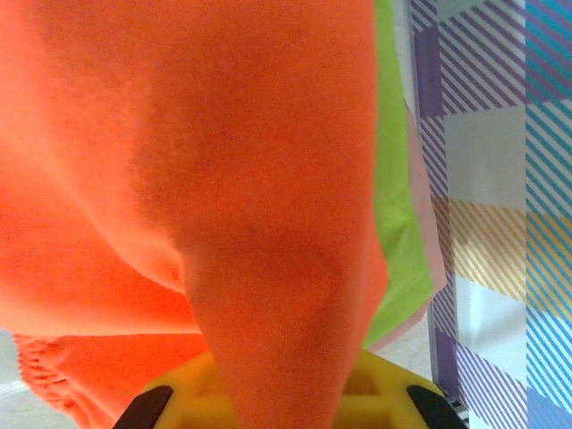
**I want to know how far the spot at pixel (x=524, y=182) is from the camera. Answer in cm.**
28.9 centimeters

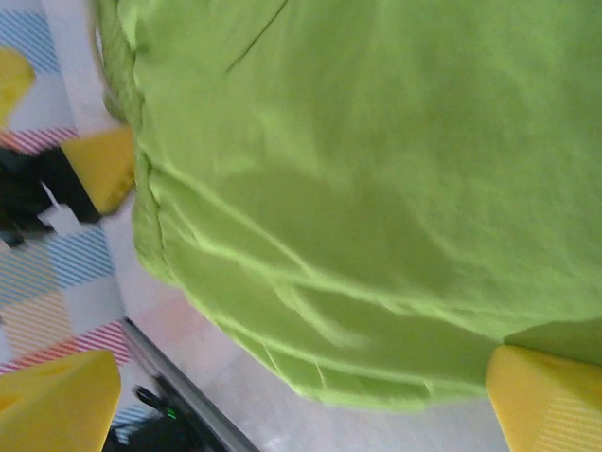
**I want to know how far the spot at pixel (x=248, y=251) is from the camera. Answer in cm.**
13.8 centimeters

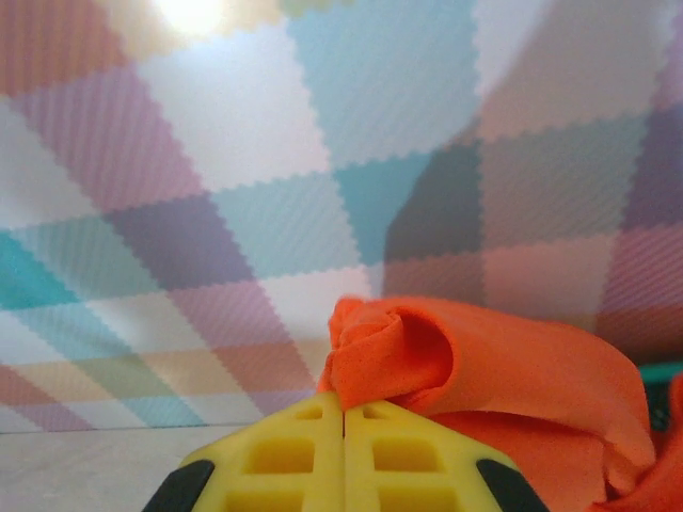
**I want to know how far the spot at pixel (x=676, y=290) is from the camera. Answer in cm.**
31.4 centimeters

